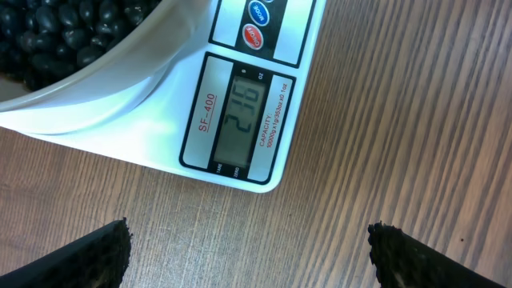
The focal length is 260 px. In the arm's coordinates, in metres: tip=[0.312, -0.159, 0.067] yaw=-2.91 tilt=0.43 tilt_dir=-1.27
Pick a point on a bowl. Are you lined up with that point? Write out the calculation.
Bowl: pixel (145, 51)
Going straight down, the gripper lands at: (259, 192)
Error right in the picture ~ -0.032 m
Error up in the picture ~ 0.062 m
Picture right, in the arm's axes = (cos(yaw), sin(yaw)) = (cos(-2.91), sin(-2.91)) = (-0.973, -0.230)
Picture up, in the arm's axes = (-sin(yaw), cos(yaw)) = (0.230, -0.973)
Move = error right * picture right + error up * picture up = -0.032 * (-0.973, -0.230) + 0.062 * (0.230, -0.973) = (0.045, -0.053) m
New position = tip + move = (0.312, -0.159) + (0.045, -0.053) = (0.357, -0.212) m
Distance to move = sqrt(0.045**2 + (-0.053)**2) = 0.070 m
Lined up (within 0.02 m)? 0.070 >= 0.02, so no
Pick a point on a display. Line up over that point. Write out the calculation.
Display: pixel (238, 123)
Going straight down, the gripper lands at: (259, 192)
Error right in the picture ~ -0.012 m
Error up in the picture ~ 0.045 m
Picture right, in the arm's axes = (cos(yaw), sin(yaw)) = (cos(-2.91), sin(-2.91)) = (-0.973, -0.230)
Picture up, in the arm's axes = (-sin(yaw), cos(yaw)) = (0.230, -0.973)
Move = error right * picture right + error up * picture up = -0.012 * (-0.973, -0.230) + 0.045 * (0.230, -0.973) = (0.022, -0.041) m
New position = tip + move = (0.312, -0.159) + (0.022, -0.041) = (0.334, -0.200) m
Distance to move = sqrt(0.022**2 + (-0.041)**2) = 0.047 m
Lined up already (within 0.02 m)? 0.047 >= 0.02, so no
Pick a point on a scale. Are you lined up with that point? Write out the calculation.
Scale: pixel (198, 124)
Going straight down, the gripper lands at: (259, 192)
Error right in the picture ~ -0.035 m
Error up in the picture ~ 0.044 m
Picture right, in the arm's axes = (cos(yaw), sin(yaw)) = (cos(-2.91), sin(-2.91)) = (-0.973, -0.230)
Picture up, in the arm's axes = (-sin(yaw), cos(yaw)) = (0.230, -0.973)
Move = error right * picture right + error up * picture up = -0.035 * (-0.973, -0.230) + 0.044 * (0.230, -0.973) = (0.044, -0.035) m
New position = tip + move = (0.312, -0.159) + (0.044, -0.035) = (0.356, -0.194) m
Distance to move = sqrt(0.044**2 + (-0.035)**2) = 0.056 m
Lined up (within 0.02 m)? 0.056 >= 0.02, so no
